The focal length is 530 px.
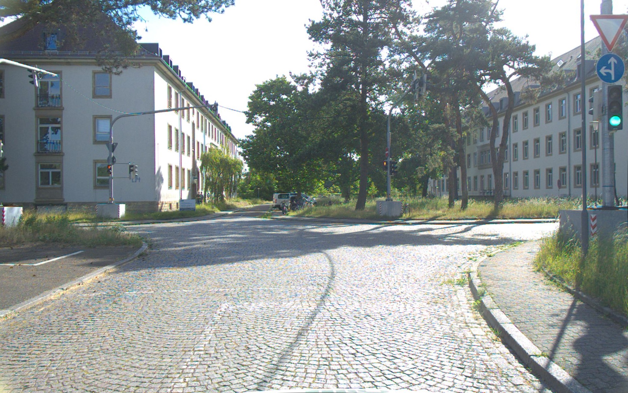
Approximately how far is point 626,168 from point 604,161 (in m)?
3.33

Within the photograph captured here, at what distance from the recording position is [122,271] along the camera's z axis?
11.6 meters

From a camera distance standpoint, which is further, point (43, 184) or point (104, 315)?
point (43, 184)

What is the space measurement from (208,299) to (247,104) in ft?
149

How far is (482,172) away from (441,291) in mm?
74484

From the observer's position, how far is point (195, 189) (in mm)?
61195

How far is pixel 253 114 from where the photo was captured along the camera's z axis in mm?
52724

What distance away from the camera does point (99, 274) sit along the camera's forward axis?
1090 cm

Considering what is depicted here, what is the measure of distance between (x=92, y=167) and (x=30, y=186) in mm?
5130

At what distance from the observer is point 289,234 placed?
2061 centimetres

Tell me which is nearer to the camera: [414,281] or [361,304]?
[361,304]

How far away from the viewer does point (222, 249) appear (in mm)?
15273

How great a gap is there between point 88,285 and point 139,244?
5.69m

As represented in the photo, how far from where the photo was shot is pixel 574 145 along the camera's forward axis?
5401 centimetres

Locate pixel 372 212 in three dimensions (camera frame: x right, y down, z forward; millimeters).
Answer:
(3986, 1341, 39407)

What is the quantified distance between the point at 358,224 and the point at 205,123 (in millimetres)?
45502

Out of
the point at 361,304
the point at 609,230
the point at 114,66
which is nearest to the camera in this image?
the point at 361,304

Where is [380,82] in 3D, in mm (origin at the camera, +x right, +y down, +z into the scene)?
(4264, -7345, 36827)

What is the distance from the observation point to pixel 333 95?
3570 cm

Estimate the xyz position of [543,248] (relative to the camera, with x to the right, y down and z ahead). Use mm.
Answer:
(4719, 1105, 11129)

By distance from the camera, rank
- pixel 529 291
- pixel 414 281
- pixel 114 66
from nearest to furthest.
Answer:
pixel 529 291
pixel 414 281
pixel 114 66

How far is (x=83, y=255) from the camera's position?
44.2 feet

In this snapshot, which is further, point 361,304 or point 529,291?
point 529,291
